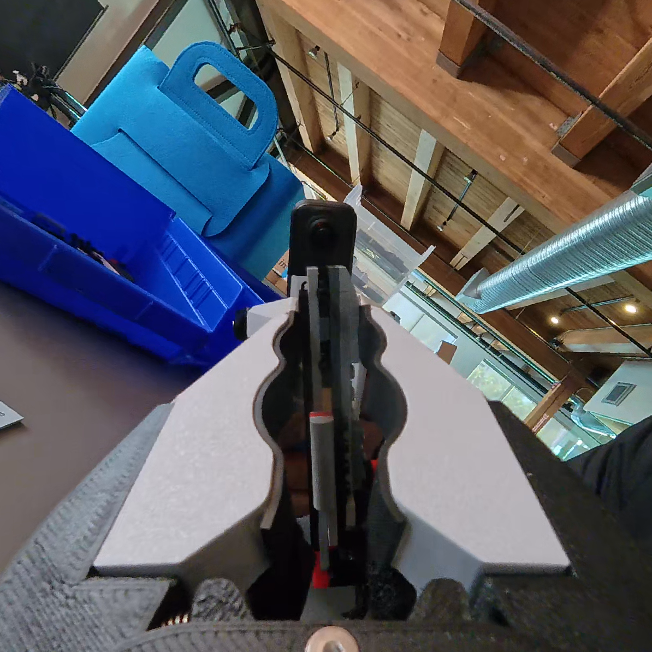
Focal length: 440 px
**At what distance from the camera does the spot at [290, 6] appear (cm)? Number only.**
410.6

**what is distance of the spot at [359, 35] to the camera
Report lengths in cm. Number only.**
401.6

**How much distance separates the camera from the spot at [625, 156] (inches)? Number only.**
143.6

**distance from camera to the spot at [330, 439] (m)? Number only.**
0.133

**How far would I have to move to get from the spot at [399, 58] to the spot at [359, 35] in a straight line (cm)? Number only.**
41.3

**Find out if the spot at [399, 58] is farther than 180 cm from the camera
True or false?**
True.

